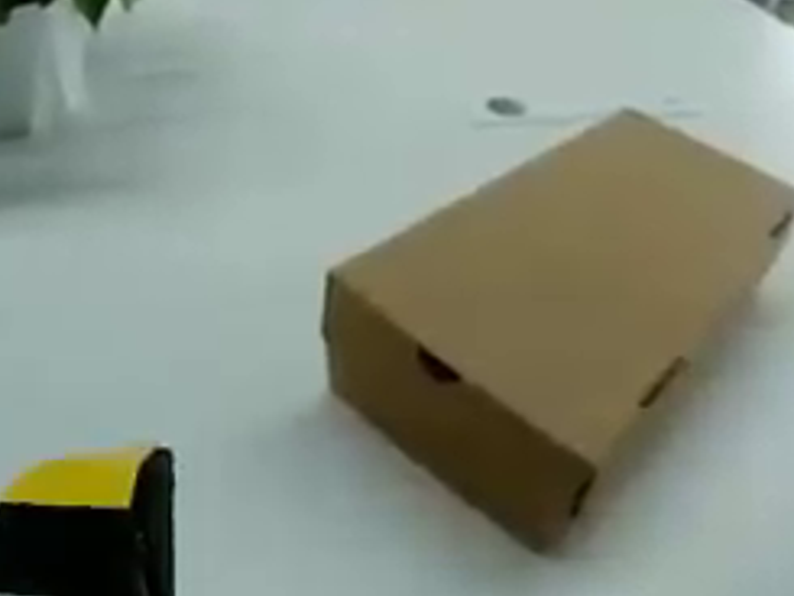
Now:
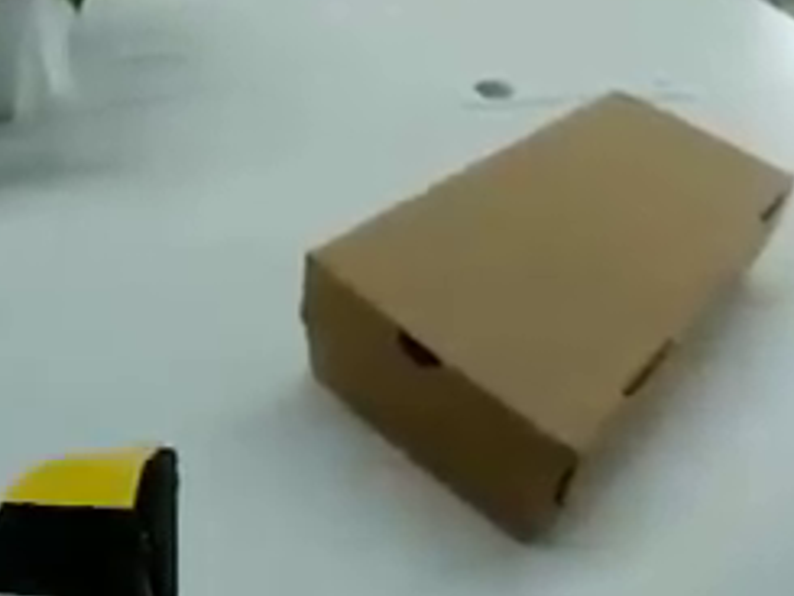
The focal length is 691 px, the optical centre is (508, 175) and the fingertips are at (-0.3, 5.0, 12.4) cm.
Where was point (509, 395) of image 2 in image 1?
[528, 409]
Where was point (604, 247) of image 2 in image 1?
[617, 265]
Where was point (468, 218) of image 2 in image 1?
[483, 237]
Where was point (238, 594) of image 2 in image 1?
out of view
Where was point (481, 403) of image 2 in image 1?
[500, 418]
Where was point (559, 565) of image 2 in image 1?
[571, 576]
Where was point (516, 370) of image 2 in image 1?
[535, 385]
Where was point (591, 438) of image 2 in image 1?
[605, 452]
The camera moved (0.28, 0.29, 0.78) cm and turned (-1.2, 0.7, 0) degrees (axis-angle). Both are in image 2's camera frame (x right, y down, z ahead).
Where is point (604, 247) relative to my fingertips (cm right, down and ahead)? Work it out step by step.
Match in image 1: (617, 265)
Lens distortion: small
With the camera's turn undone = (617, 265) rotated by (1.2, -0.7, 0) degrees = (608, 250)
Parallax in x = 608 − 604 = 4 px, too small to triangulate
Depth by eye ≈ 35.8 cm
Right of the camera = (x − centre x) × depth ÷ focal length = (604 − 508) × 35.8 ÷ 691 = 5.0 cm
Down from the camera = (y − centre y) × depth ÷ focal length = (247 − 175) × 35.8 ÷ 691 = 3.7 cm
From the fingertips = (right, down, depth) − fingertips = (5.0, 3.7, 35.8) − (-0.3, 5.0, 12.4) = (5.3, -1.3, 23.4) cm
Between the fingers? no
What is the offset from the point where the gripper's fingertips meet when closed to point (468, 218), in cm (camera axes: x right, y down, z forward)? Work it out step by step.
Match in image 1: (483, 237)
Lens distortion: small
With the camera's turn undone = (483, 237) rotated by (1.2, -0.7, 0) degrees = (475, 222)
Parallax in x = 475 − 468 = 7 px, too small to triangulate
Depth by eye ≈ 35.9 cm
Right of the camera = (x − centre x) × depth ÷ focal length = (468 − 508) × 35.9 ÷ 691 = -2.1 cm
Down from the camera = (y − centre y) × depth ÷ focal length = (218 − 175) × 35.9 ÷ 691 = 2.2 cm
From the fingertips = (right, down, depth) − fingertips = (-2.1, 2.2, 35.9) − (-0.3, 5.0, 12.4) = (-1.8, -2.8, 23.5) cm
Between the fingers? no
